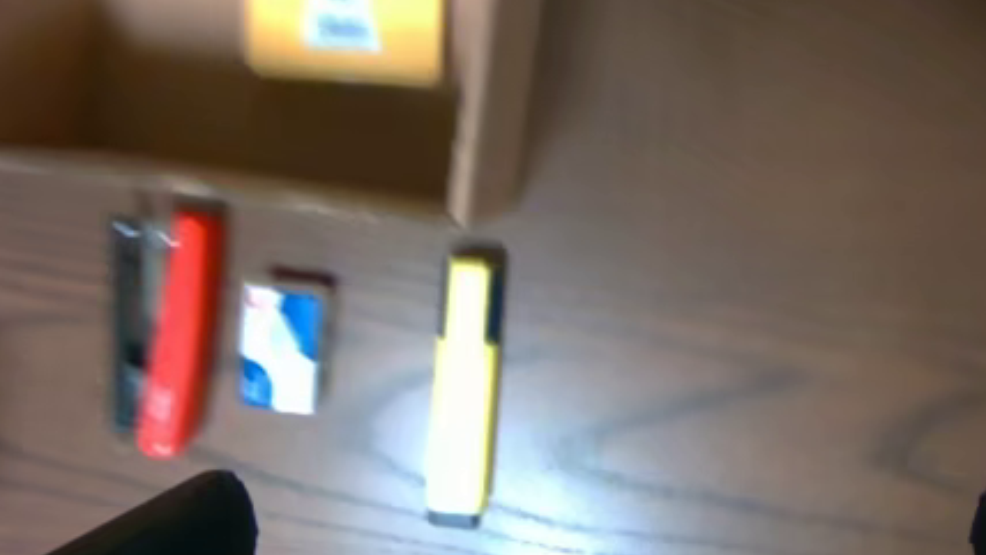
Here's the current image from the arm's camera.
To fit around the yellow highlighter at (466, 360), the fingers should spread 1.1 in.
The z-distance from the camera to the yellow highlighter at (466, 360) is 12.3 in.
In real life, the yellow highlighter at (466, 360) is about 4.8 in long.
